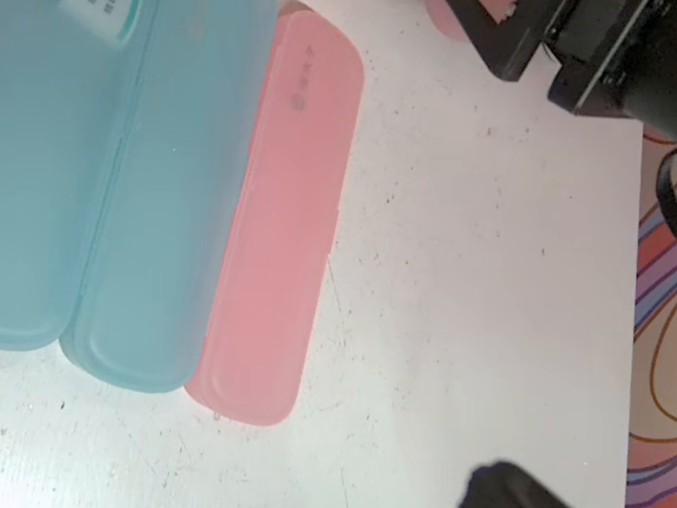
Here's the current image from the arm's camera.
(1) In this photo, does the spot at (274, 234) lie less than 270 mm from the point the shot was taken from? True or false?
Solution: False
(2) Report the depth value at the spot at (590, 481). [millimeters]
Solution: 740
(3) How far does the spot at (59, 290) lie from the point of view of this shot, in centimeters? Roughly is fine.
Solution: 28
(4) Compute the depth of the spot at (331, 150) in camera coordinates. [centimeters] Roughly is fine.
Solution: 42
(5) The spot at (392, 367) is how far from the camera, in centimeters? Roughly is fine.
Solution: 49
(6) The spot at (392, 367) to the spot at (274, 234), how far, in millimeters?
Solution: 148
